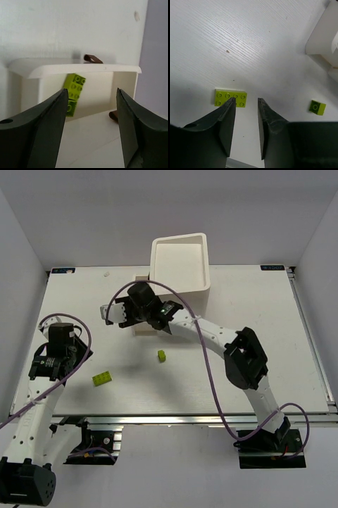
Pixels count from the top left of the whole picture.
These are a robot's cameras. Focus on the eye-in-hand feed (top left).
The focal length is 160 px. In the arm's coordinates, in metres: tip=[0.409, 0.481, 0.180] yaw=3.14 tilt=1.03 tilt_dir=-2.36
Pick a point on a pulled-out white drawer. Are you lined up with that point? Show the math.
Pulled-out white drawer: at (73, 68)
Where the gripper would land if it went straight down: (41, 76)
Error right in the image: about 0.050 m
Error up in the image: about 0.003 m
Image right, in the arm's axes = (cos(yaw), sin(yaw)) = (cos(3.14), sin(3.14)) = (-1.000, 0.002)
Image up, in the arm's axes = (-sin(yaw), cos(yaw)) = (-0.002, -1.000)
Move = error right * image right + error up * image up = 0.050 * (-1.000, 0.002) + 0.003 * (-0.002, -1.000) = (-0.050, -0.003) m
Target = tip + move = (0.409, 0.481) + (-0.050, -0.003) = (0.359, 0.478) m
Length of the move = sqrt((-0.050)^2 + (-0.003)^2) = 0.050 m
Lined up (within 0.02 m)? 0.050 >= 0.02, so no
